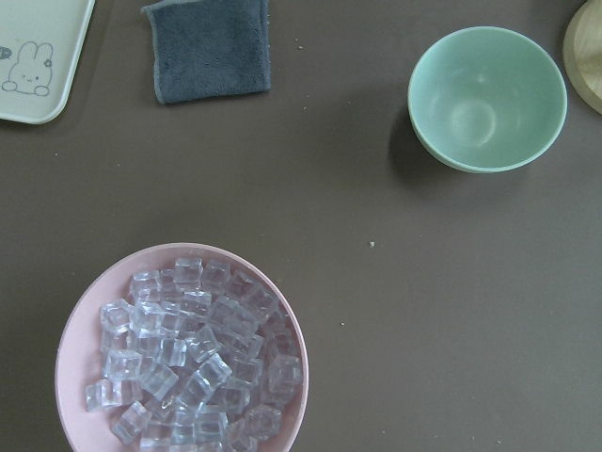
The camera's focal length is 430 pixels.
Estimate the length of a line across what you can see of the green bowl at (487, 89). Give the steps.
Physical size ≈ 13.5 cm
Edge pixels: (408, 99), (566, 99)
Apparent size = 566 − 408 = 158 px
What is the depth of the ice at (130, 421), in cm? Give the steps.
Physical size ≈ 2.1 cm
Edge pixels: (122, 414), (140, 430)
Apparent size = √((140 − 122)² + (430 − 414)²) = 24 px
Depth = focal length × physical size / apparent size = 430 × 2.1 / 24 = 37.6 cm
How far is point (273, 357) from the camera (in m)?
0.36
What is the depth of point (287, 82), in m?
0.46
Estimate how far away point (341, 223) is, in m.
0.43
